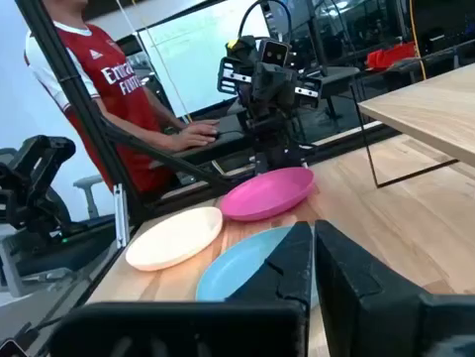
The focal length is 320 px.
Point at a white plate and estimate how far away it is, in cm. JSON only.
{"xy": [179, 237], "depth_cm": 61.1}
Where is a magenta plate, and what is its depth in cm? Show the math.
Position in the image: (273, 191)
Endpoints: (223, 213), (313, 176)
Apparent span = √((313 − 223)² + (213 − 176)²) = 97 px
Real span ≈ 18.7 cm
Distance from the camera = focal length × real span / apparent span = 320 × 18.7 / 97 = 61.7 cm
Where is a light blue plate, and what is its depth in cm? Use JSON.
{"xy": [237, 264], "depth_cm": 45.5}
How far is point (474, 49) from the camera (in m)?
2.190
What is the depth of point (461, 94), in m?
0.358
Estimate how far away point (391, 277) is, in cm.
6.6
